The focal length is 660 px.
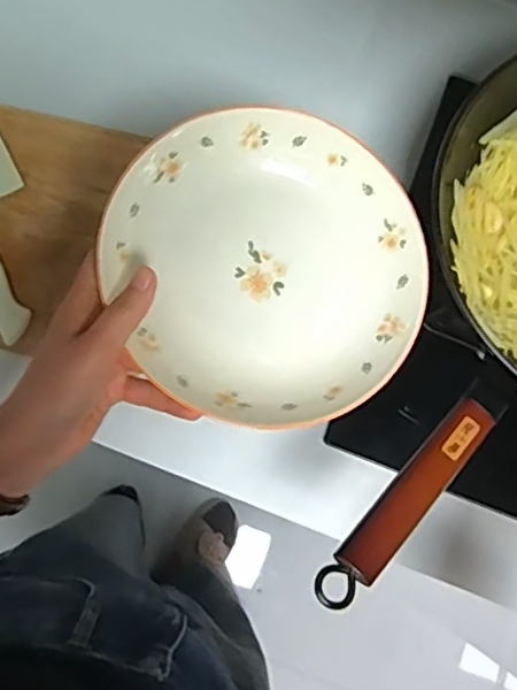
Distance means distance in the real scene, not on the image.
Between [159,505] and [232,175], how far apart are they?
1.258 m

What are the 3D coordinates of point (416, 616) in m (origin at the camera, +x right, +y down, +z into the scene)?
(0.270, 0.467, 1.199)

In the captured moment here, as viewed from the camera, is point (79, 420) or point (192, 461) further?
point (192, 461)

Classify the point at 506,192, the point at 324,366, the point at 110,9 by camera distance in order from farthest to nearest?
1. the point at 110,9
2. the point at 506,192
3. the point at 324,366

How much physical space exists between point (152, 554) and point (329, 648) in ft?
1.592

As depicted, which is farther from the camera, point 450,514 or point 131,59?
point 131,59

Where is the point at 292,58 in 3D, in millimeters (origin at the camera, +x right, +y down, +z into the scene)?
(68, -588, 1334)

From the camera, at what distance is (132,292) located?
1.241 ft

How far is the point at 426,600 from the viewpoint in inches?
47.28

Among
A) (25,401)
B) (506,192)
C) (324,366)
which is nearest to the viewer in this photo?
(25,401)

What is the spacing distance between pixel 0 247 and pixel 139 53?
2.712ft

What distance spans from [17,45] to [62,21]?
9.8 centimetres

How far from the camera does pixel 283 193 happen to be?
45.1 centimetres

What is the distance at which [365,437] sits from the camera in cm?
66.7

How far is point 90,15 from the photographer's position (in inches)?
48.01

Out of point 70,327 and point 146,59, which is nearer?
point 70,327

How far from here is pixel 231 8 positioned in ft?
4.181

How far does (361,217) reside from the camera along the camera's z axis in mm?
453

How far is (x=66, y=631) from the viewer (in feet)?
1.558

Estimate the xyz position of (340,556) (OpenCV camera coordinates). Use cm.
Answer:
(5.4, 14.2, 46.3)

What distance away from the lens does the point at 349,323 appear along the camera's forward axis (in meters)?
0.444

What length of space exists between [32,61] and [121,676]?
1169mm

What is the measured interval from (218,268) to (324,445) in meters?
0.287
